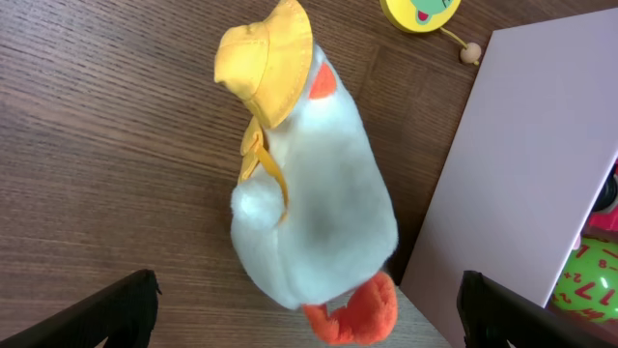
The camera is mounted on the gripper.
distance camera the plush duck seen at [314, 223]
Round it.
It's 5 inches away.

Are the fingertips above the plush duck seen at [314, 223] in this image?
No.

